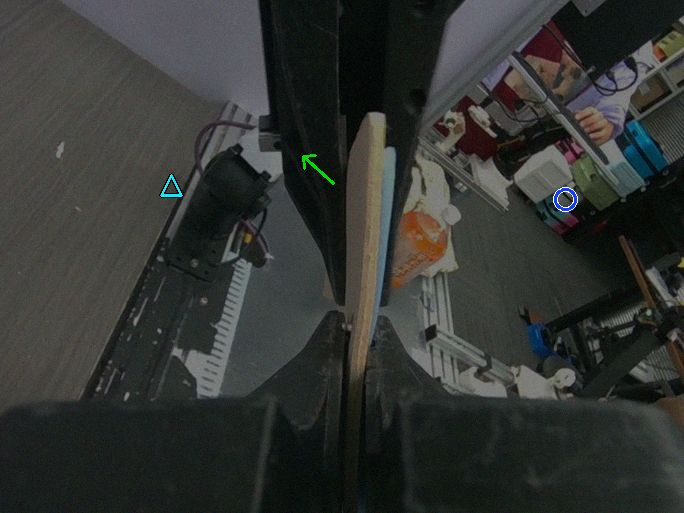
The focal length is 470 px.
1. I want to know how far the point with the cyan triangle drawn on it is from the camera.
roughly 687 millimeters
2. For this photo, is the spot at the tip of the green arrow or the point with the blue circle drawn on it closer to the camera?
the spot at the tip of the green arrow
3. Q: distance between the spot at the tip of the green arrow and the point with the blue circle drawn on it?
roughly 4996 millimeters
